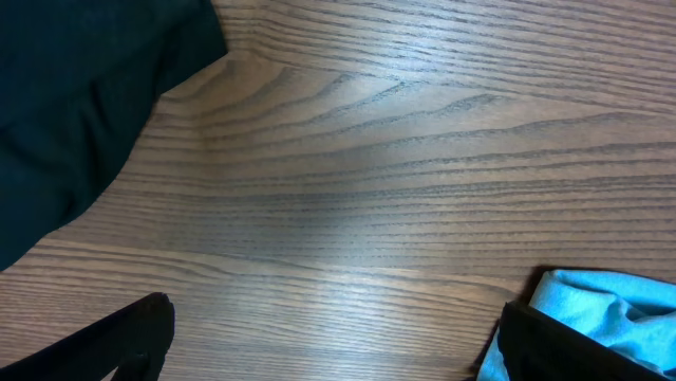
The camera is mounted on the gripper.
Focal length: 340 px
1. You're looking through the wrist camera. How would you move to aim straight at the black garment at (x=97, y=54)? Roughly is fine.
left by 0.11 m and up by 0.06 m
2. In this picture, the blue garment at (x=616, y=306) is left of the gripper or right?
right
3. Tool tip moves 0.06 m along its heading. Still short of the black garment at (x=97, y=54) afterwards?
yes
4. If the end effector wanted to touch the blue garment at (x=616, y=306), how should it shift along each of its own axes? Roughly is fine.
right by 0.18 m, down by 0.09 m and forward by 0.09 m
